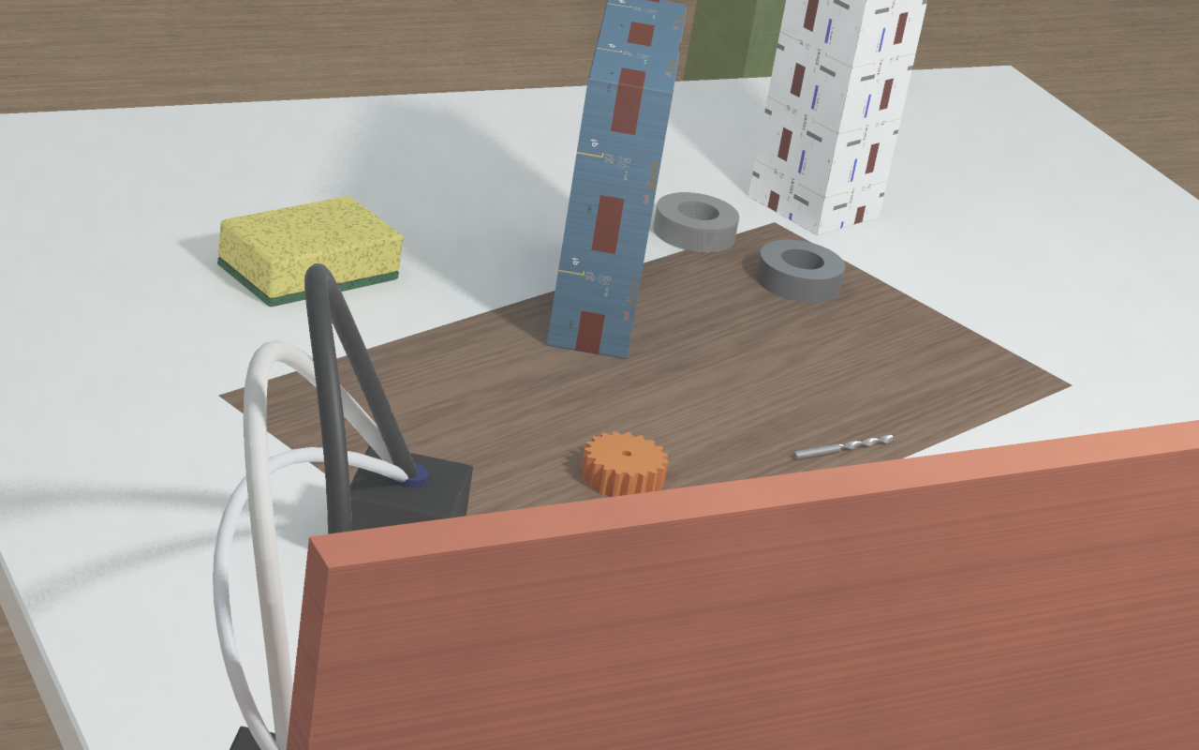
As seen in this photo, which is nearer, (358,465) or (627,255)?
(358,465)

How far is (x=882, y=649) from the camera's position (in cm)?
100.0

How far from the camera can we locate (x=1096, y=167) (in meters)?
2.086

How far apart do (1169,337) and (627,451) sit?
19.90 inches

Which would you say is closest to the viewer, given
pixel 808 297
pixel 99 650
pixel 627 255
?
pixel 99 650

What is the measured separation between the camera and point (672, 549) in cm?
92.1

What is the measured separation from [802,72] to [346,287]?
40.1cm

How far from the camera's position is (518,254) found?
178.0 cm

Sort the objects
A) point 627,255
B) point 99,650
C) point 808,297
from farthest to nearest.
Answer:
point 808,297, point 627,255, point 99,650

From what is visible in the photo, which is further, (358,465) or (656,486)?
(656,486)

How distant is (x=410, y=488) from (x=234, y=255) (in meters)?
0.343

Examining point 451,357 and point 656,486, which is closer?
point 656,486

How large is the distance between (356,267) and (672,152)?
385 millimetres

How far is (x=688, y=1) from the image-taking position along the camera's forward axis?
4.154 metres

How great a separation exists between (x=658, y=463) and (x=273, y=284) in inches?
12.11

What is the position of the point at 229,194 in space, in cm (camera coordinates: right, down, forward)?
(-26.9, -13.1, 179.6)

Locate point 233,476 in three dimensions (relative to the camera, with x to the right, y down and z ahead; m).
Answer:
(-0.217, 0.060, 1.466)

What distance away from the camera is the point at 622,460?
1.513 metres

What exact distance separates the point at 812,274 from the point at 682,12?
0.216m

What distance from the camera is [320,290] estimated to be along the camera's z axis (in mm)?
1151

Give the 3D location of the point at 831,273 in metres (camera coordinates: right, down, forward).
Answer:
(0.167, -0.073, 1.784)

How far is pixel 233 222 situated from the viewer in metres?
1.680

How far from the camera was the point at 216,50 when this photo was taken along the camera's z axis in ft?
12.050
